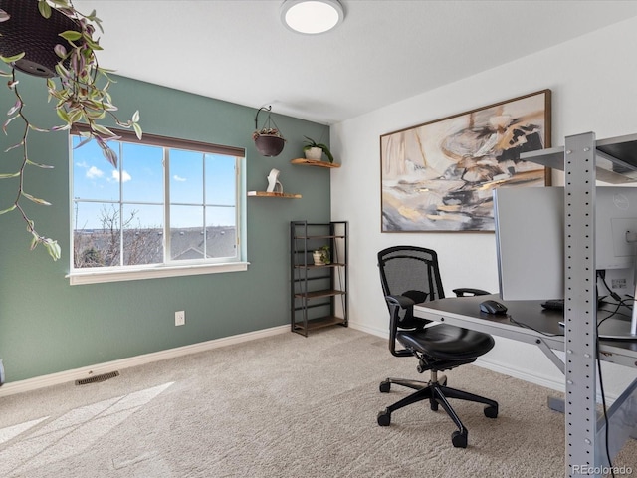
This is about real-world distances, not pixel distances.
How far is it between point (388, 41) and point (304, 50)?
57cm

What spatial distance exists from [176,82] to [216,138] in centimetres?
58

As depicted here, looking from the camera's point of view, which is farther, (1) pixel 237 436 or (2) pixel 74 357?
(2) pixel 74 357

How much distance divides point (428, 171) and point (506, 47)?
1.08 m

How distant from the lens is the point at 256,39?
2.26 meters

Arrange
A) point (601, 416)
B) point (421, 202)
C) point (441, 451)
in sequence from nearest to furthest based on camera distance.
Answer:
point (601, 416) < point (441, 451) < point (421, 202)

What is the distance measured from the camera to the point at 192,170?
3297 millimetres

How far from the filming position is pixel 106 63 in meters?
2.58

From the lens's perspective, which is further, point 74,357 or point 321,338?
point 321,338

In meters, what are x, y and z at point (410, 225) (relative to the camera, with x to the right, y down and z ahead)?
(0.87, -0.13, 3.31)

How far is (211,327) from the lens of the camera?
3.32 m

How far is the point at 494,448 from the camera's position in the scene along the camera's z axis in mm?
1752

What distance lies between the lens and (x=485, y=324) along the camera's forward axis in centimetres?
124

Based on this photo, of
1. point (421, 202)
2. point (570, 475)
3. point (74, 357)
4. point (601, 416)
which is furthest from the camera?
point (421, 202)

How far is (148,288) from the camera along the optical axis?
298 centimetres

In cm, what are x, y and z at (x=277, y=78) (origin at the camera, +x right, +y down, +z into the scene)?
(-34, -131, 285)

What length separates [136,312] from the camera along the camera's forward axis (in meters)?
2.92

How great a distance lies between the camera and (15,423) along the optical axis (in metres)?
2.04

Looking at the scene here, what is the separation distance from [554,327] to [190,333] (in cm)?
288

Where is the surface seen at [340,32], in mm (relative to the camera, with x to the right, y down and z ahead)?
(141, -1296, 2188)

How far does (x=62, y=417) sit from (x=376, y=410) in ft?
6.23

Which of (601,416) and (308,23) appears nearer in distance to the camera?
(601,416)

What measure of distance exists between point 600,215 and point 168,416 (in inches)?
92.8
